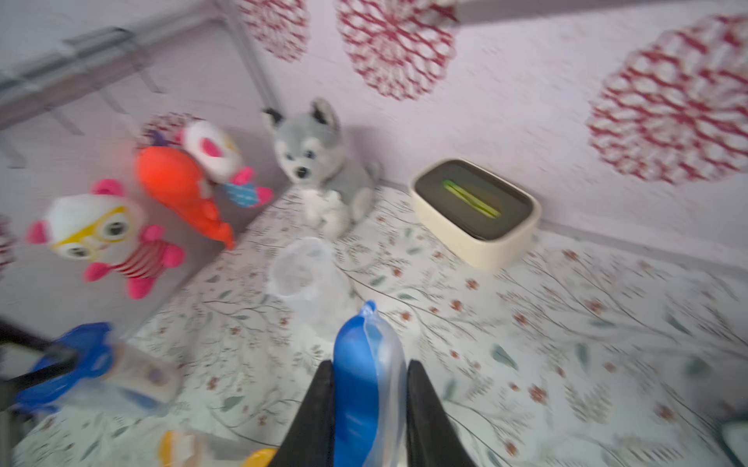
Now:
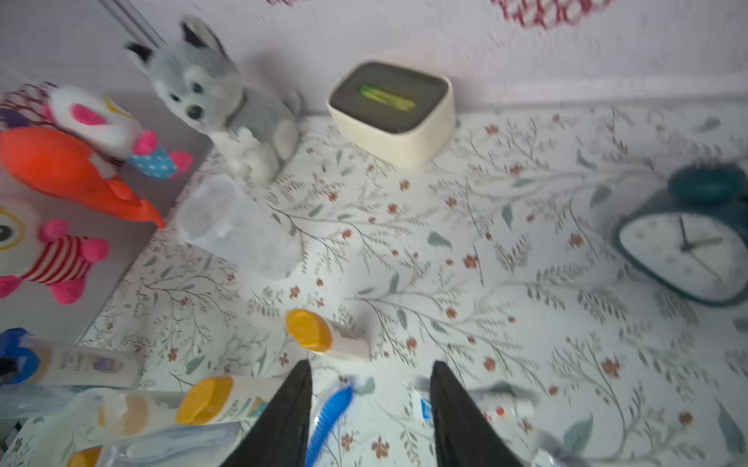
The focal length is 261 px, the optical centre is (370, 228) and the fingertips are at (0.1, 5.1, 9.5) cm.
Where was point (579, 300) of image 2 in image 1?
out of view
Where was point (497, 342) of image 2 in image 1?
out of view
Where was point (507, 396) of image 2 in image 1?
out of view
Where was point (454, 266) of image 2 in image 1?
[518, 394]
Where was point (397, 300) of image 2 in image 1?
[451, 410]
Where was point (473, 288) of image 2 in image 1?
[538, 428]
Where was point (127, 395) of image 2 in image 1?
[193, 439]
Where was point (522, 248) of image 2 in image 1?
[599, 400]
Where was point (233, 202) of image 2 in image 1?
[324, 269]
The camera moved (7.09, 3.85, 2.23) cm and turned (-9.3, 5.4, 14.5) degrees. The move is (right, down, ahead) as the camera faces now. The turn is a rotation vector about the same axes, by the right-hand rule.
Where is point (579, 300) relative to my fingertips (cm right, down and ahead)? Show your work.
In image 1: out of view, so can't triangulate
Estimated depth: about 25.6 cm
Right of the camera: about 20.4 cm
Down from the camera: about 6.6 cm
From the fingertips = (right, down, depth) - fingertips = (20.4, 6.6, 25.6) - (0.1, 5.1, 9.5) = (20.3, 1.5, 16.1) cm
Would the fingertips close on that exact spot? no
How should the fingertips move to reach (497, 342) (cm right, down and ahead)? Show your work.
In image 1: out of view, so can't triangulate
Estimated depth: about 26.2 cm
Right of the camera: about 12.7 cm
Down from the camera: about 10.7 cm
From the fingertips = (right, down, depth) - fingertips = (12.7, 10.7, 26.2) - (0.1, 5.1, 9.5) = (12.6, 5.6, 16.7) cm
Would the fingertips close on that exact spot? no
